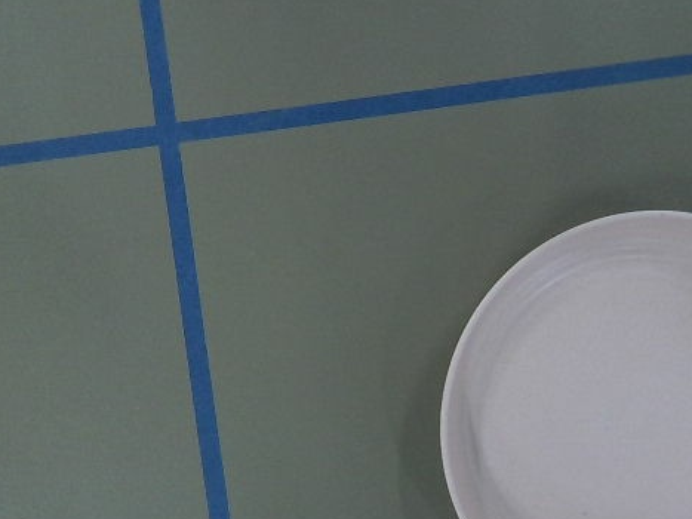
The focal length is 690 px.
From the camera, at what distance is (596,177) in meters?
0.339

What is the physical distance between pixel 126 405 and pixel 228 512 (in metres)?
0.073

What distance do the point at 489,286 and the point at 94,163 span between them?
205 mm

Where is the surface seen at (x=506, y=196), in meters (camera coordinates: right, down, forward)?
(0.079, -0.031, 0.340)

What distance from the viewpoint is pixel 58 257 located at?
1.130 ft

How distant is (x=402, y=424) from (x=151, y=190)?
0.170m

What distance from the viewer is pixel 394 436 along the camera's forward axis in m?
0.339

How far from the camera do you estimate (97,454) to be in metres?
0.343

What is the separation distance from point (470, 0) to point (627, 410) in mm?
216

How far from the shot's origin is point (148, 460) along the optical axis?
34.2 cm

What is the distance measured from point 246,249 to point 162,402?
0.086 metres

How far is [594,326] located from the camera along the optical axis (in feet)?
1.089

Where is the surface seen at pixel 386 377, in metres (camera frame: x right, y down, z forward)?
(0.020, 0.058, 0.340)

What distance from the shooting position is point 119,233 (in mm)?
344

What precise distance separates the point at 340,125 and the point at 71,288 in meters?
0.155

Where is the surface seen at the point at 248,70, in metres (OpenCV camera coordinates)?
(-0.048, -0.094, 0.343)

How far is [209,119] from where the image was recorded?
0.344m

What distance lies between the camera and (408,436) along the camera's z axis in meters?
0.339
